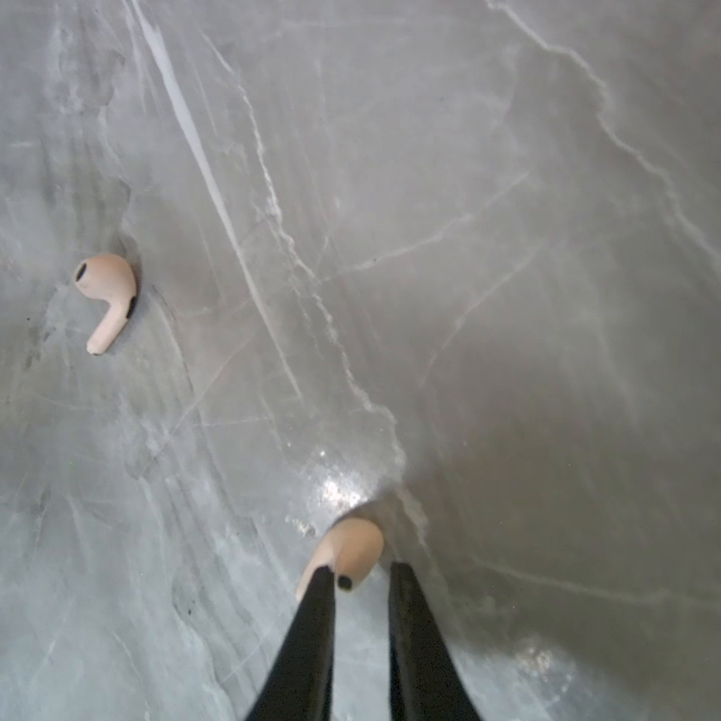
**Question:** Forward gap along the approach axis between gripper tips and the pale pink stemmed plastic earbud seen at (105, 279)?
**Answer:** 2.3 inches

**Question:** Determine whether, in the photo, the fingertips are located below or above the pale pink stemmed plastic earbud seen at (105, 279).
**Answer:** below

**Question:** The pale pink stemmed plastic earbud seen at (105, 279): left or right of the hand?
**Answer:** left

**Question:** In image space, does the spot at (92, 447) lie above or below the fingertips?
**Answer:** above

